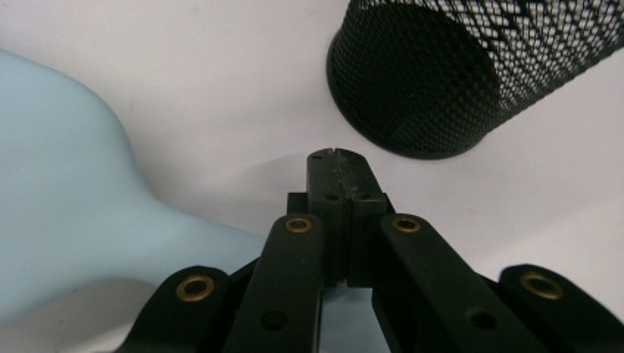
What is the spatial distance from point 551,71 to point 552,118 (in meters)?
0.09

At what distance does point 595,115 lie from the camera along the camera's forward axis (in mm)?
166

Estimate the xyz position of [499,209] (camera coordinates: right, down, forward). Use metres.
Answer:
(0.082, 0.014, 0.139)

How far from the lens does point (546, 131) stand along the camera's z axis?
15.7cm

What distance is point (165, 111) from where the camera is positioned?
0.422 feet

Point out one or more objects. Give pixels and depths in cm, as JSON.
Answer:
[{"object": "cup", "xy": [455, 72], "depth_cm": 9.0}]

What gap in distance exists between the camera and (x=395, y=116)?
0.390 feet

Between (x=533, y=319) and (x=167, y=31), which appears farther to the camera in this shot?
(x=167, y=31)

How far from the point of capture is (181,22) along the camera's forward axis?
14.4 cm

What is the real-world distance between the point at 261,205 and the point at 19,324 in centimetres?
8.1

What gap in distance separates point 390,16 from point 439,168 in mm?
72

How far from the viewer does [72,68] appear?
128 millimetres

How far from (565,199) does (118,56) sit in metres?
0.21

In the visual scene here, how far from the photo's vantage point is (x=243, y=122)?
13.2cm

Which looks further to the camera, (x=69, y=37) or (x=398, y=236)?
(x=69, y=37)

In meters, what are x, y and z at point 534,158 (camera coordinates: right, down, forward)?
(0.106, -0.009, 0.150)

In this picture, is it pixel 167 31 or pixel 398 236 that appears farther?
pixel 167 31

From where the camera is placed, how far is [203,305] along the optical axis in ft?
0.18
